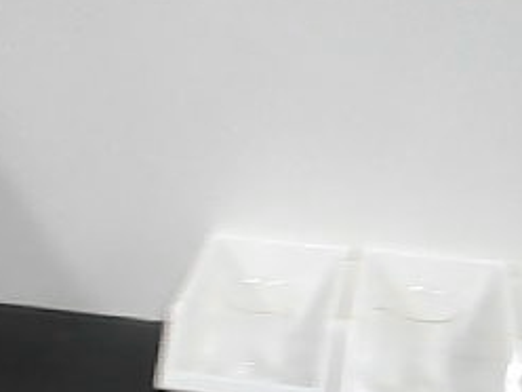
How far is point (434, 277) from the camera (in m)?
1.06
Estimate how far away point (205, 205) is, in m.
1.12
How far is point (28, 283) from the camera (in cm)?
121.6
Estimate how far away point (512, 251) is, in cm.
105.0
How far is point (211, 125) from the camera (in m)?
1.08
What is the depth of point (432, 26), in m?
0.99
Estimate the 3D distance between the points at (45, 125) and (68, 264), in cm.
16.3
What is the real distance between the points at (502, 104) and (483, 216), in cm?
11.3
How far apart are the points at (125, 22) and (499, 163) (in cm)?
40.2
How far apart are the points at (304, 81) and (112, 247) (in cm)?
28.6
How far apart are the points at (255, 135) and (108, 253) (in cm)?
22.2
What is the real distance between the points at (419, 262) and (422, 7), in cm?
25.3
